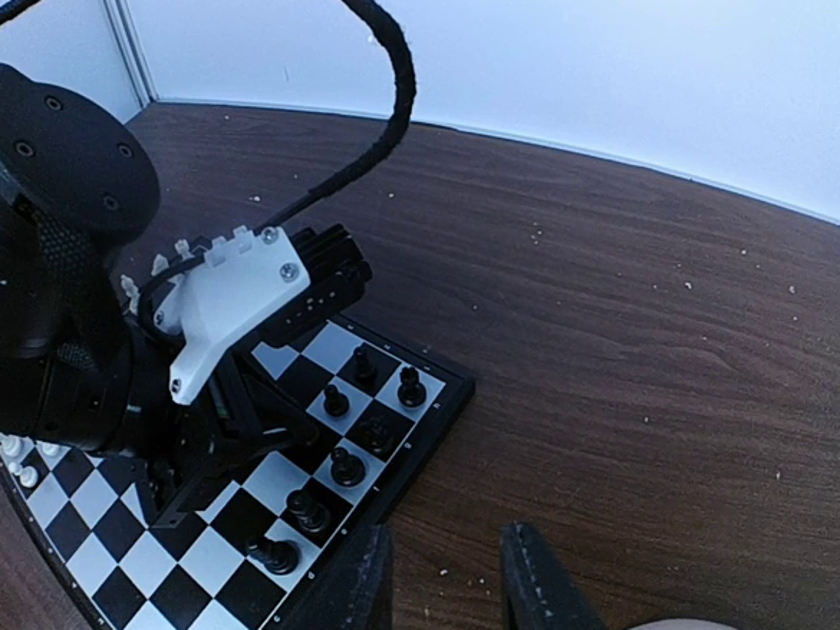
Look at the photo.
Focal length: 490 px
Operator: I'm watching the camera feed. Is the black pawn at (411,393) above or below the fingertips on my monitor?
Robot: The black pawn at (411,393) appears above the fingertips in the picture.
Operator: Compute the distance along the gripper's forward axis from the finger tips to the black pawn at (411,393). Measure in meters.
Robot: The remaining forward travel before the fingers are even with the black pawn at (411,393) is 0.180 meters.
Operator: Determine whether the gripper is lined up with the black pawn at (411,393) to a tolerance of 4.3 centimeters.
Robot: No.
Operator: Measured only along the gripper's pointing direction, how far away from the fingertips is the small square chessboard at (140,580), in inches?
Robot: The gripper's remaining advance to be level with the small square chessboard at (140,580) is 2.5 inches.
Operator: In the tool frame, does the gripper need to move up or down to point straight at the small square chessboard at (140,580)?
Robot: To aim directly at the small square chessboard at (140,580), the end effector must shift, in its own frame, down.
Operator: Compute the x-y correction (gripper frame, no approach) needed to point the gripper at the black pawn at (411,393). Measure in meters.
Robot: To center the black pawn at (411,393) on the tool axis, the gripper moves 0.019 meters left and 0.091 meters down.
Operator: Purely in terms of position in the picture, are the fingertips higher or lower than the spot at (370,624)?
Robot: The fingertips are higher in the picture.
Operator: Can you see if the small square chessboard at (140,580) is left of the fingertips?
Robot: Yes.
